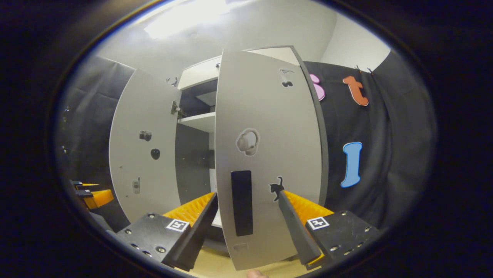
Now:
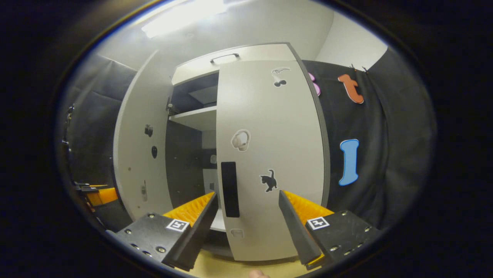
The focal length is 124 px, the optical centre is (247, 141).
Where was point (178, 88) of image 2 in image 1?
[186, 92]
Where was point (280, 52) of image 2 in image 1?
[284, 55]
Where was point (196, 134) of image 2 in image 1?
[204, 136]
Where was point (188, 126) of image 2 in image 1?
[197, 129]
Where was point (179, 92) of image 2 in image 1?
[187, 96]
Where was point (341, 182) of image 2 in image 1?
[343, 184]
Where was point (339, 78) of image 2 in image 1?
[343, 80]
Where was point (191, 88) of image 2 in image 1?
[199, 92]
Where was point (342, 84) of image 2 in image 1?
[347, 86]
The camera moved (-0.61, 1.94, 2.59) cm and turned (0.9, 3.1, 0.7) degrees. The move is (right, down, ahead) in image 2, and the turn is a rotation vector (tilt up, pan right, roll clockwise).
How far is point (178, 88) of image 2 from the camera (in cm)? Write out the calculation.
In image 1: (186, 92)
Lens distortion: too large to triangulate
Estimated depth ≈ 43.7 cm
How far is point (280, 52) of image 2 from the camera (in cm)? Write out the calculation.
In image 1: (284, 55)
Lens distortion: too large to triangulate
Estimated depth ≈ 33.6 cm
